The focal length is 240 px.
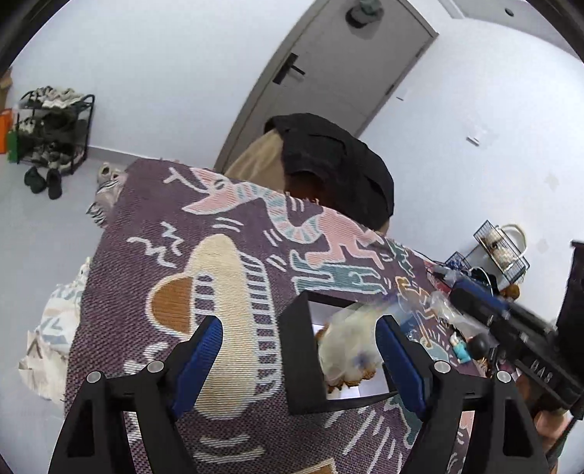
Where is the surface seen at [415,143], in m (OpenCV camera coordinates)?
(0.764, -0.595, 1.262)

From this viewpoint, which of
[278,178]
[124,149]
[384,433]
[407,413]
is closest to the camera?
[384,433]

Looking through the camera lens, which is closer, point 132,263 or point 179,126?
point 132,263

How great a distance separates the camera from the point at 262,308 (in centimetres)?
26.6

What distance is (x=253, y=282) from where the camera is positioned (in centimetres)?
28.6

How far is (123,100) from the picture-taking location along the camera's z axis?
1.05 meters

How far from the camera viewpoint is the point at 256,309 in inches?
10.26

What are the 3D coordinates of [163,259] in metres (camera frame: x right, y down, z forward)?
(-0.142, 0.023, 0.236)

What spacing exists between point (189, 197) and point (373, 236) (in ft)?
1.39

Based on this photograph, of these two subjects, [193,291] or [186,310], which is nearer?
[186,310]

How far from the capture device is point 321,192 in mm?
699

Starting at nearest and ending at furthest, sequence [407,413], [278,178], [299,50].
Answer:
1. [407,413]
2. [278,178]
3. [299,50]

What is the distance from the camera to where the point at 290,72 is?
127.2cm

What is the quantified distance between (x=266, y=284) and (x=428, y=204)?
45.63 inches

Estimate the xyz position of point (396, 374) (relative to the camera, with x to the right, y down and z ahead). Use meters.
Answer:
(0.044, 0.057, 0.080)

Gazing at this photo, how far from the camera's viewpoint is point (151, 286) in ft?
0.68

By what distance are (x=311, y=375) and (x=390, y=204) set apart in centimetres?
70.0

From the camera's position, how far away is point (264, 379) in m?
0.20

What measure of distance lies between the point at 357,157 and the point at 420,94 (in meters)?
1.15

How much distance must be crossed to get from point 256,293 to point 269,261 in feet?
0.21

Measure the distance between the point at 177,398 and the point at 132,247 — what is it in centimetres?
21.5

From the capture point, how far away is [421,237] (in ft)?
3.73

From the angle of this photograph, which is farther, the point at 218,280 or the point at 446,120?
the point at 446,120
